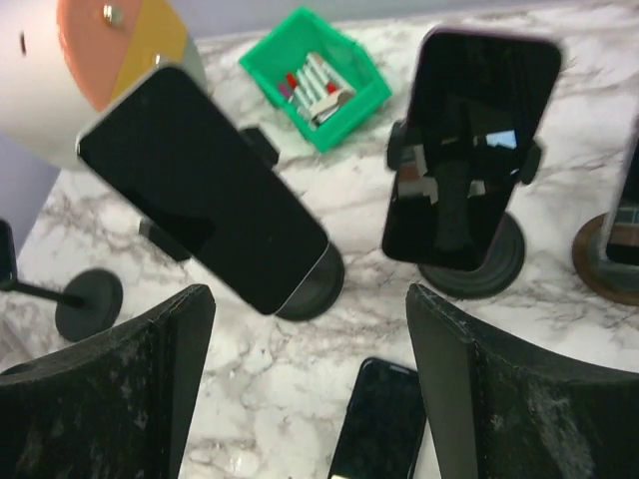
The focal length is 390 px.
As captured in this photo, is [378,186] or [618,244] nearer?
[618,244]

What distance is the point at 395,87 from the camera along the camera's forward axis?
529 millimetres

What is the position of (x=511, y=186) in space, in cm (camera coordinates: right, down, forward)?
(11.0, -3.3, 22.6)

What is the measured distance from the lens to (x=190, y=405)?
0.403 feet

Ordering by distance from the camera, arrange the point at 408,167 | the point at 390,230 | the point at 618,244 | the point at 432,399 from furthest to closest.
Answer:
the point at 618,244, the point at 390,230, the point at 408,167, the point at 432,399

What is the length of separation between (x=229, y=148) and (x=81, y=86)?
0.306m

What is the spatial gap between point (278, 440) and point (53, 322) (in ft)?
1.339

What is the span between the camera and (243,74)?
2.112ft

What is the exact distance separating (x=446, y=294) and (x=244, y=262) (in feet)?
0.835

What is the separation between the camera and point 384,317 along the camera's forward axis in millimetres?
422

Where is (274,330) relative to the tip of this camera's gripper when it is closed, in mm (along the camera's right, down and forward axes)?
(-51, 84, 311)

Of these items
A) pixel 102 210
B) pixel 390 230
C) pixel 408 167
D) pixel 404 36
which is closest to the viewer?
pixel 408 167

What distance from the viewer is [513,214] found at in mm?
416

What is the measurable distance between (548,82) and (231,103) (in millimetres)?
527

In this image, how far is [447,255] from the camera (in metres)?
0.261

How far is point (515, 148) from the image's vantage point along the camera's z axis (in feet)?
0.698

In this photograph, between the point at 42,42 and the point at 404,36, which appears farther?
the point at 404,36

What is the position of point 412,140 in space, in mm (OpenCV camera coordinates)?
(51, -58, 221)

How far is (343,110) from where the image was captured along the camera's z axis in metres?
0.485

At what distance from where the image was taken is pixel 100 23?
1.417 feet

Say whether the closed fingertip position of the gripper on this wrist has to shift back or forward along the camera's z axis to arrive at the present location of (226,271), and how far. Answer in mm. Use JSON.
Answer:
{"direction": "forward", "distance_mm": 76}

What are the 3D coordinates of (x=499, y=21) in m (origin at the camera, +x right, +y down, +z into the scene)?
(0.234, -0.292, 0.511)

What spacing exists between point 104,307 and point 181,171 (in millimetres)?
430

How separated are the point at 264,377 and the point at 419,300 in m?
0.356

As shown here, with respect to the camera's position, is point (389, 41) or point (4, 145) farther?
point (4, 145)

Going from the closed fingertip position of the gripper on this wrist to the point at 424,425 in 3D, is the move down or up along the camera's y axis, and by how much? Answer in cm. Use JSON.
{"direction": "down", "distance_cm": 15.2}

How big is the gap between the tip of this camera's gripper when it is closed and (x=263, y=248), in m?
0.093
